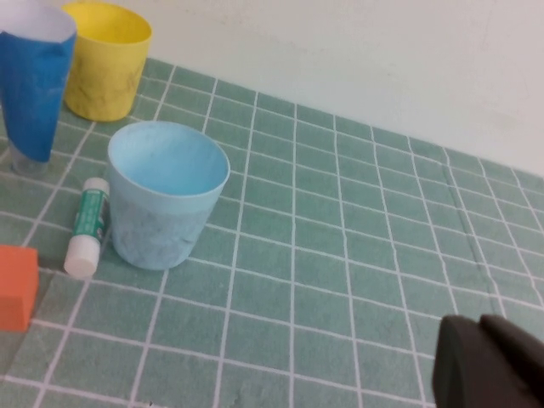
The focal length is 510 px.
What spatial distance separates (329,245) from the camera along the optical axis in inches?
17.55

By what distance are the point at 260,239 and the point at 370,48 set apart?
0.897ft

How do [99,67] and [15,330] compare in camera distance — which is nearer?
[15,330]

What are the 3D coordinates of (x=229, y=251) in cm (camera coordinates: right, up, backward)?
(-2.8, -3.2, -40.5)

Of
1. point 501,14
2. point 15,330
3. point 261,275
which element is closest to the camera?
point 15,330

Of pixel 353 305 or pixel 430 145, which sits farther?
pixel 430 145

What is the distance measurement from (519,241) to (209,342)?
0.368 metres

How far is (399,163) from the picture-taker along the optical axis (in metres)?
0.579

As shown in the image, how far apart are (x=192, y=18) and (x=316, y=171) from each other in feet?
0.691

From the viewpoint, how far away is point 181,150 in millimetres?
380

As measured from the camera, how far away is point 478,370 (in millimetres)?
88

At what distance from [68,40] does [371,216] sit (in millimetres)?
301

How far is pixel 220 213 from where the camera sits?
0.431 metres

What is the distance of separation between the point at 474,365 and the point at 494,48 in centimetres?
56.4

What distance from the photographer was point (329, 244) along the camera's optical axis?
44.7 cm

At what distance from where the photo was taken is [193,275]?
37.7 centimetres

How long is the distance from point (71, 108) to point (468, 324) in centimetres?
43.2

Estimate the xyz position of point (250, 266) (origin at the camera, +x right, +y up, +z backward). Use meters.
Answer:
(-0.011, -0.043, -0.400)

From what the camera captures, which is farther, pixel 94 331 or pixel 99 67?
pixel 99 67

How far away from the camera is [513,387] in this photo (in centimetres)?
8.3

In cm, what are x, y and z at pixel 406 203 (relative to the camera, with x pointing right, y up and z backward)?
(14.5, 0.8, -52.7)

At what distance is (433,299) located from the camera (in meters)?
0.438

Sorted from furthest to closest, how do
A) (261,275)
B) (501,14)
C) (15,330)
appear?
(501,14)
(261,275)
(15,330)
